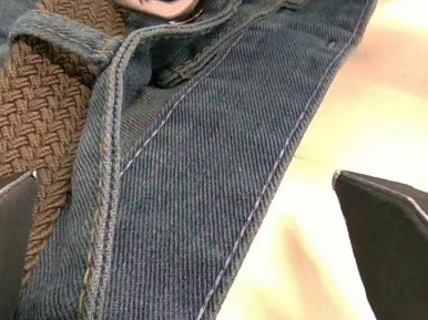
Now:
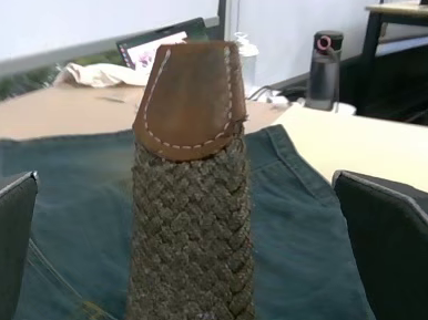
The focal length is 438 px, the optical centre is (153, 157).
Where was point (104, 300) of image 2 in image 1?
out of view
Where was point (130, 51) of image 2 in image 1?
out of view
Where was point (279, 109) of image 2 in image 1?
out of view
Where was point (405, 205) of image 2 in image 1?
on the gripper
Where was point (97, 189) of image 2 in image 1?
out of view
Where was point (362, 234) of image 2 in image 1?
on the gripper
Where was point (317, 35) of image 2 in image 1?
out of view
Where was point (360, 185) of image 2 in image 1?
on the gripper
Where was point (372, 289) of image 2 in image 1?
on the gripper
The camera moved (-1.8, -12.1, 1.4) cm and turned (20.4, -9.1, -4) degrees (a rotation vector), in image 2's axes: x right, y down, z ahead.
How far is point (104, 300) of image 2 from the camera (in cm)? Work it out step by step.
In image 1: out of view, so can't triangulate
Estimated depth ≈ 26.6 cm
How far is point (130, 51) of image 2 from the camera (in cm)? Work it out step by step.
In image 1: out of view, so can't triangulate
Estimated depth ≈ 88.6 cm
